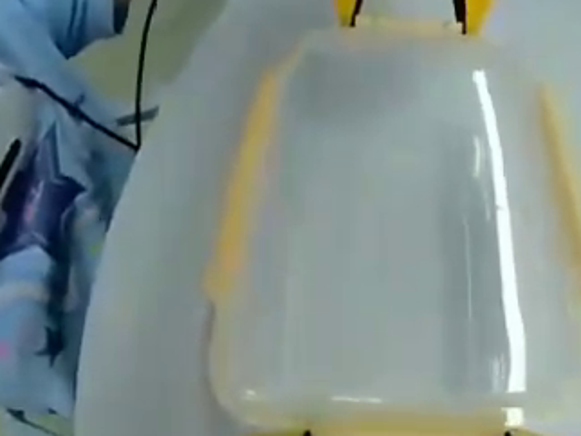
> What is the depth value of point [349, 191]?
Approx. 221 millimeters
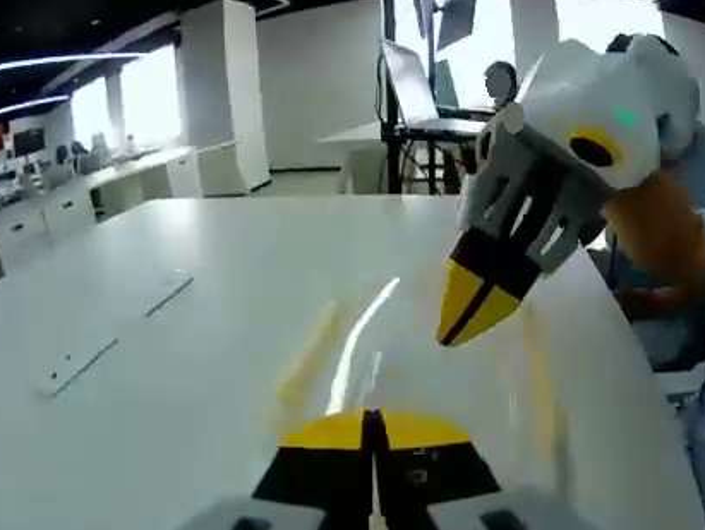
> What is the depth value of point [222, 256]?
Approx. 575 millimeters
